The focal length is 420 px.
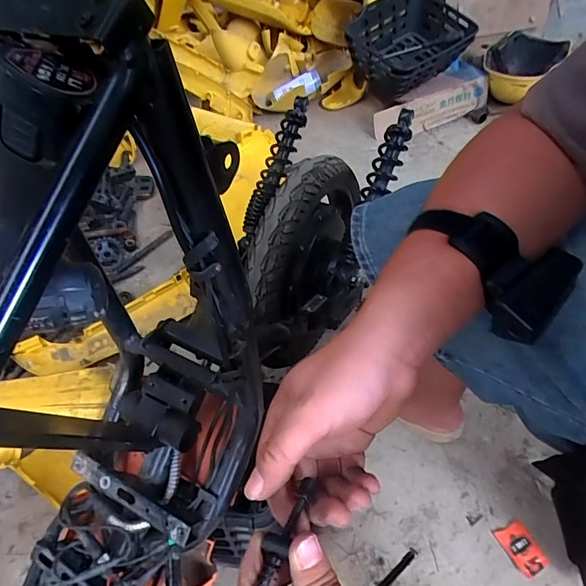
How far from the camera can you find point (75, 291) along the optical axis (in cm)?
29.5

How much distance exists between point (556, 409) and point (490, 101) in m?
1.199

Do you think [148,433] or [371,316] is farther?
[148,433]

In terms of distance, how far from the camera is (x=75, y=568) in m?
0.514

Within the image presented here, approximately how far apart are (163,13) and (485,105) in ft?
3.768

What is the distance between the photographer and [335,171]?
67.9 centimetres

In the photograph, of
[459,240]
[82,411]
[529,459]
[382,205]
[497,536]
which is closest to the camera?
[459,240]

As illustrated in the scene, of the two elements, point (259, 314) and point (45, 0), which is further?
point (259, 314)

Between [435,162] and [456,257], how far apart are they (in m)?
1.067

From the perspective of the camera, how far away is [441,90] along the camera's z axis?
125.6 centimetres

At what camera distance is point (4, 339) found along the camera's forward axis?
0.192 metres

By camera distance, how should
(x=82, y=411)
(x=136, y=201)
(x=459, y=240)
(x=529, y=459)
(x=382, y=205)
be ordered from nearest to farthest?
(x=459, y=240) → (x=382, y=205) → (x=82, y=411) → (x=529, y=459) → (x=136, y=201)

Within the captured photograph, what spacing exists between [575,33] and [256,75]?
1.055 metres

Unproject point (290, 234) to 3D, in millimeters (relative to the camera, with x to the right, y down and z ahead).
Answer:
(-4, -84, 600)

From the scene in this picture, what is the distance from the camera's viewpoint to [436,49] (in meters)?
1.233

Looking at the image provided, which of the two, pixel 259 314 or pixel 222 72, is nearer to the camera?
pixel 259 314

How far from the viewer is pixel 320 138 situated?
132.0 cm

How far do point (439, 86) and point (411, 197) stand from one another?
107.5cm

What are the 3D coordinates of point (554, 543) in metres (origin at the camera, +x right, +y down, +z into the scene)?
(0.418, 0.401, 0.669)

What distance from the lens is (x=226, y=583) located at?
0.675m

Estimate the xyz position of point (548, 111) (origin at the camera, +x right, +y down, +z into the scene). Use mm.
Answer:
(187, -133, 306)

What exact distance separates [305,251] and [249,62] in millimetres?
962

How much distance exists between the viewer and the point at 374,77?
1.308 metres
